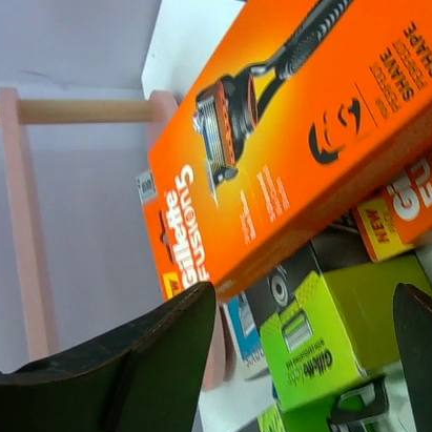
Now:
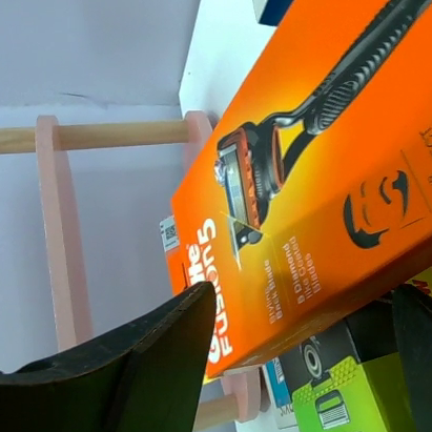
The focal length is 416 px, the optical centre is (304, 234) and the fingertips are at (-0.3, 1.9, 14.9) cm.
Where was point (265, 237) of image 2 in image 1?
[241, 171]
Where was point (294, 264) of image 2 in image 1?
[267, 189]
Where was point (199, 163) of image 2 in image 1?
[177, 117]
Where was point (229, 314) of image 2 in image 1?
[206, 246]
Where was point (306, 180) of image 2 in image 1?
[277, 118]
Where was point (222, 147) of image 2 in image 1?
[200, 99]
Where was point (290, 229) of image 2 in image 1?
[263, 161]
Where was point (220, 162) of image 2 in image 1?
[198, 113]
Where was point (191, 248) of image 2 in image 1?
[169, 195]
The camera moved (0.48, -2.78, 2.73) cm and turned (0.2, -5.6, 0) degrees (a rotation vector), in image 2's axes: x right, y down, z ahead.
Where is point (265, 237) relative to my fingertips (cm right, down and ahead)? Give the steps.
Match in image 1: (241, 171)
Lens distortion: small
With the camera's turn undone = (241, 171) rotated by (-0.2, 5.6, 0) degrees = (282, 173)
Shift in y = 173 - 237 = -64 px
Pixels from centre = 173 - 234 = -61 px
Depth = (focal length * move down - pixels from centre * move ahead) / shift = (416 * (-2.78) - (-61) * 2.73) / (-64) = (-1156.48 - (-166.53)) / (-64) = -989.95 / (-64) = 15.5 cm
Right of the camera = (x - centre x) * depth / focal length = (265 - 304) * 15.5 / 416 = -1.5 cm
Down from the camera = (y - centre y) * depth / focal length = (237 - 234) * 15.5 / 416 = 0.1 cm
Offset = (right, down, depth) - fingertips = (-1.5, 0.1, 15.5) - (-0.3, 1.9, 14.9) = (-1.2, -1.8, 0.6) cm
Is that point where the fingertips would close? no
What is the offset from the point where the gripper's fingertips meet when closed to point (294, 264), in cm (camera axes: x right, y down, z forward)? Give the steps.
Match in image 1: (267, 189)
Lens distortion: small
With the camera's turn undone = (267, 189) rotated by (-0.2, 5.6, 0) degrees = (308, 191)
Shift in y = 191 - 264 = -73 px
Pixels from centre = 191 - 234 = -43 px
Depth = (focal length * move down - pixels from centre * move ahead) / shift = (416 * (-2.78) - (-43) * 2.73) / (-73) = (-1156.48 - (-117.39)) / (-73) = -1039.09 / (-73) = 14.2 cm
Right of the camera = (x - centre x) * depth / focal length = (294 - 304) * 14.2 / 416 = -0.3 cm
Down from the camera = (y - centre y) * depth / focal length = (264 - 234) * 14.2 / 416 = 1.0 cm
Offset = (right, down, depth) - fingertips = (-0.3, 1.0, 14.2) - (-0.3, 1.9, 14.9) = (0.0, -0.9, -0.7) cm
Is that point where the fingertips would close? maybe
